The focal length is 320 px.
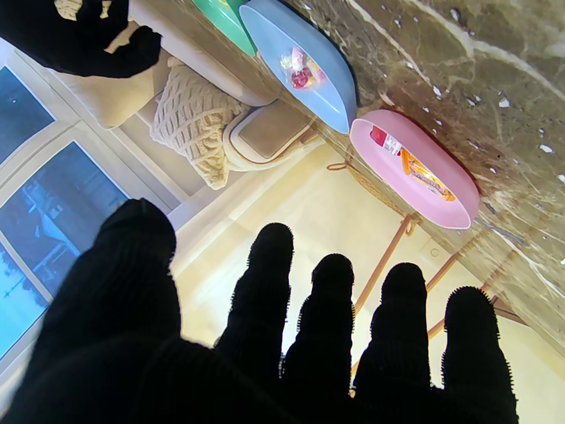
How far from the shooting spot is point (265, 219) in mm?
598

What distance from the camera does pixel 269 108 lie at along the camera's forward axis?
0.635m

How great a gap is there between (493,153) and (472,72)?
0.063 m

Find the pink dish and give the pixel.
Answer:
(412, 170)

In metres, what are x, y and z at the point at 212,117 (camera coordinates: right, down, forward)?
(-0.131, -0.177, 0.611)

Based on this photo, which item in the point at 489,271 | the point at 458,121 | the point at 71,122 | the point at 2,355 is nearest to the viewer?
the point at 458,121

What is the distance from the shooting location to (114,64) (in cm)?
32.3

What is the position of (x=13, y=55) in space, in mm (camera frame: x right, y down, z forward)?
(-543, -316, 662)

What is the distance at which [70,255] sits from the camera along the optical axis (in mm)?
560

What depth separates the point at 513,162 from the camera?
18.3cm

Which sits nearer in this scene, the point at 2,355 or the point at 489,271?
the point at 489,271

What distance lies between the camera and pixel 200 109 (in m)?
0.613

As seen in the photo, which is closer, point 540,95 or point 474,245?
point 540,95

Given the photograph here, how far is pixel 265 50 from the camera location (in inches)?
12.10

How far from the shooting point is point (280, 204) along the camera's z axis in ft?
2.010

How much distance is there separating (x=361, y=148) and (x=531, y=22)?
228 mm

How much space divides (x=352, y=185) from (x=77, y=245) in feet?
1.664

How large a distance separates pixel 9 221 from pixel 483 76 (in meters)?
0.731
